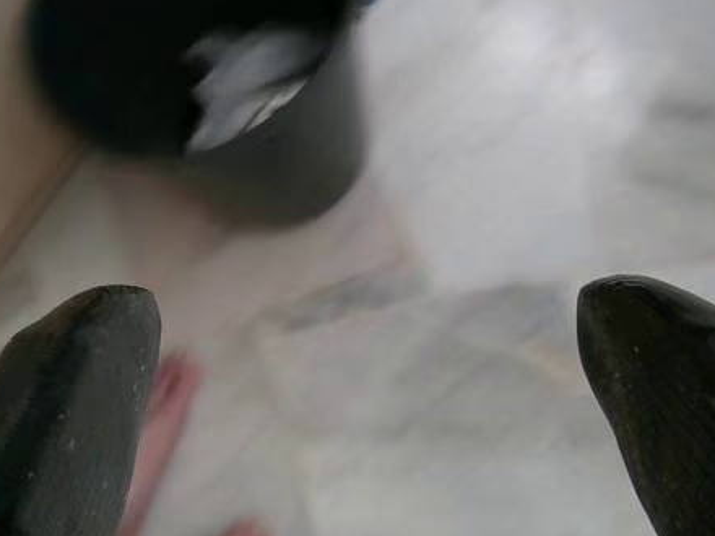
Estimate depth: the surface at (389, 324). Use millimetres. Maybe 701 millimetres.
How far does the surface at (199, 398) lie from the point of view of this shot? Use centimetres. 72.6 centimetres or so.
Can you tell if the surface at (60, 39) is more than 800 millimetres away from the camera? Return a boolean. False
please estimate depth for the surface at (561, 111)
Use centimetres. Depth: 74.2 centimetres.
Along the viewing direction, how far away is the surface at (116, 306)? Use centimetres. Its depth is about 8.4 centimetres.
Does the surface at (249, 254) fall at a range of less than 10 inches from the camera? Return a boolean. False
